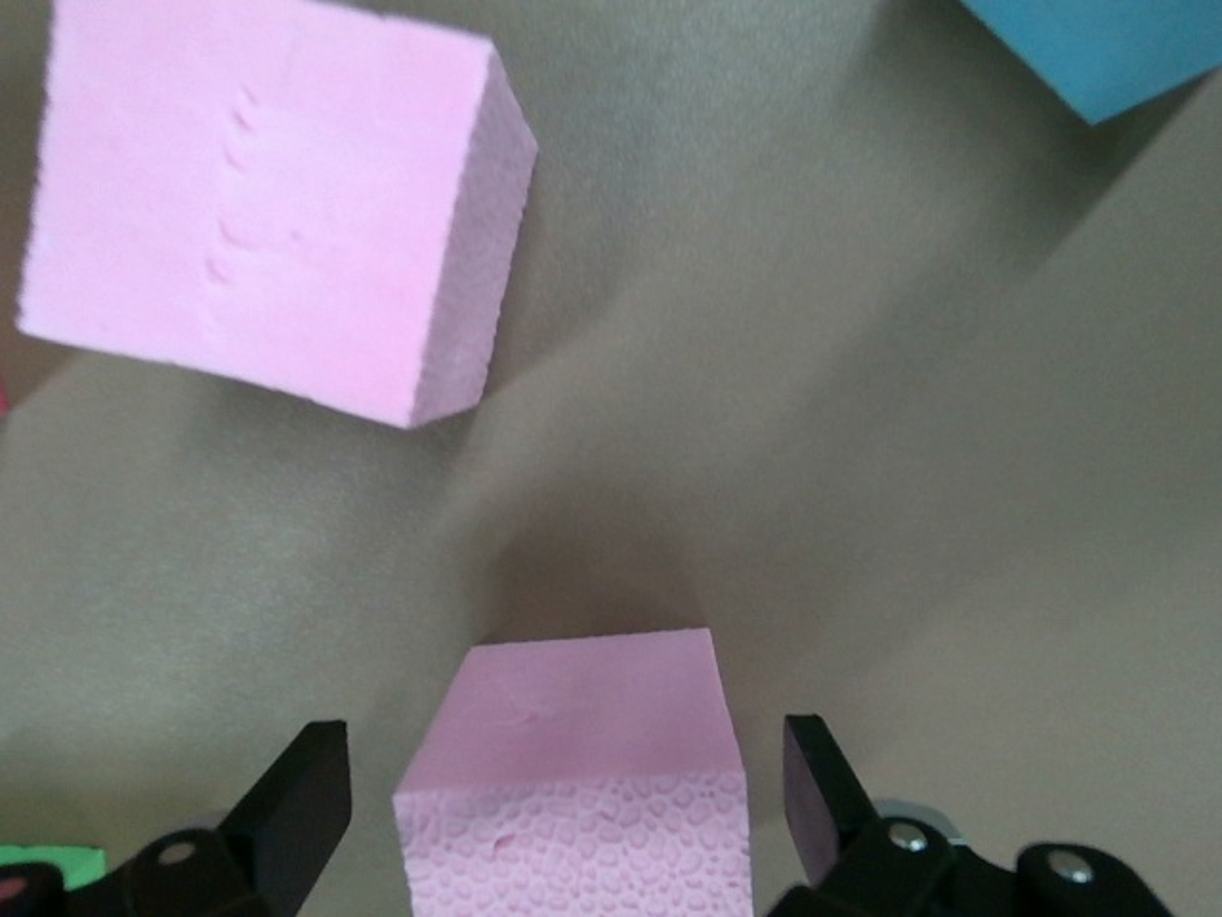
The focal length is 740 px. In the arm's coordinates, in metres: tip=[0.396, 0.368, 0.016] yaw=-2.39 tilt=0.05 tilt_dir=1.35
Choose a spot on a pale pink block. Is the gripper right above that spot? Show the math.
Pale pink block: pixel (575, 784)
Spot straight below the gripper: (567, 730)
Offset right in the image ≈ 0.006 m
Offset up in the image ≈ 0.012 m, after correcting for the viewing angle (in raw pixels, the point is below the landing spot)
Image right, in the arm's axes = (cos(yaw), sin(yaw)) = (cos(-2.39), sin(-2.39)) = (-0.731, -0.683)
Image up, in the arm's axes = (-sin(yaw), cos(yaw)) = (0.683, -0.731)
Move = offset right × image right + offset up × image up = 0.006 × (-0.731, -0.683) + 0.012 × (0.683, -0.731) = (0.004, -0.013) m
New position = tip + move = (0.396, 0.368) + (0.004, -0.013) = (0.400, 0.355) m
Length of the move = √(0.004² + (-0.013)²) = 0.014 m
Lined up (within 0.02 m)? 0.014 < 0.02, so yes
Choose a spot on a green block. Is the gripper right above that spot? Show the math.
Green block: pixel (83, 864)
Spot straight below the gripper: (567, 730)
Offset right in the image ≈ -0.125 m
Offset up in the image ≈ -0.042 m
Image right, in the arm's axes = (cos(yaw), sin(yaw)) = (cos(-2.39), sin(-2.39)) = (-0.731, -0.683)
Image up, in the arm's axes = (-sin(yaw), cos(yaw)) = (0.683, -0.731)
Move = offset right × image right + offset up × image up = -0.125 × (-0.731, -0.683) + (-0.042) × (0.683, -0.731) = (0.063, 0.116) m
New position = tip + move = (0.396, 0.368) + (0.063, 0.116) = (0.459, 0.484) m
Length of the move = √(0.063² + 0.116²) = 0.132 m
Lined up (within 0.02 m)? 0.132 ≥ 0.02, so no
